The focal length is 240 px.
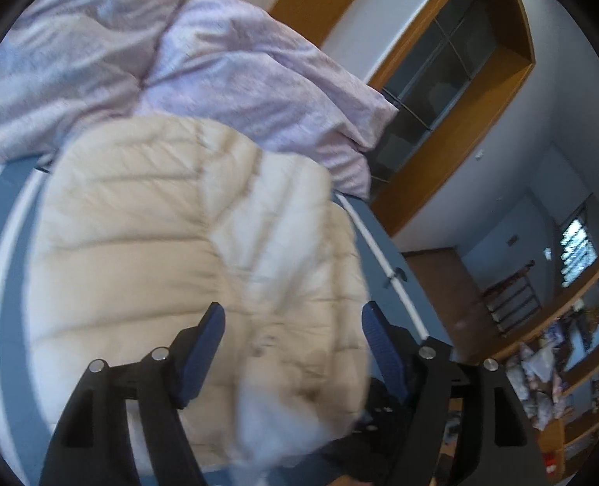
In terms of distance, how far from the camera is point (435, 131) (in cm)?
127.5

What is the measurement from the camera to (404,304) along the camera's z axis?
0.430 m

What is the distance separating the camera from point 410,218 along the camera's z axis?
150.2cm

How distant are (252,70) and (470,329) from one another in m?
3.330

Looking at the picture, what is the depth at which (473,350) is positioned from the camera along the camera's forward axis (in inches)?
81.92

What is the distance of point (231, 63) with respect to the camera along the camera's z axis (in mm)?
294

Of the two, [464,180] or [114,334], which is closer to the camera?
[114,334]

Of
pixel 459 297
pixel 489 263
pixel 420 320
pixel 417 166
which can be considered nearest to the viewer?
pixel 420 320

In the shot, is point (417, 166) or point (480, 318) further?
point (480, 318)

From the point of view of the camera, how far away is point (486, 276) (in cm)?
339.2

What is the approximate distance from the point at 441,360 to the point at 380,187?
171.6cm

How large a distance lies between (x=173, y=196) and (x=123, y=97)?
0.327 metres

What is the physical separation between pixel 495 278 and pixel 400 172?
11.498 ft

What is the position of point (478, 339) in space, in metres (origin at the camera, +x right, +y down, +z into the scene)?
(2.363, 1.253, 2.308)

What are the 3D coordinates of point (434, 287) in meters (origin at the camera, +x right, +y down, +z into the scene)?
(1.543, 0.501, 2.397)

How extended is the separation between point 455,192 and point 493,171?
624 mm

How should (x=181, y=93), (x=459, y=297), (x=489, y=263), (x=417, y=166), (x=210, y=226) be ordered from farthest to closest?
(x=489, y=263) → (x=459, y=297) → (x=417, y=166) → (x=181, y=93) → (x=210, y=226)

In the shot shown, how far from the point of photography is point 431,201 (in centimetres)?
143.4

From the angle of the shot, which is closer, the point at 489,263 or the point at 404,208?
the point at 404,208

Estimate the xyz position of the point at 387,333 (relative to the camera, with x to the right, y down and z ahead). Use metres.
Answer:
(0.035, 0.035, 0.086)

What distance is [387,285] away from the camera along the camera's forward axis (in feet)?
1.440

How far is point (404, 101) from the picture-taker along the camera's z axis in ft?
3.405

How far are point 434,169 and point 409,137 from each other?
25.9cm
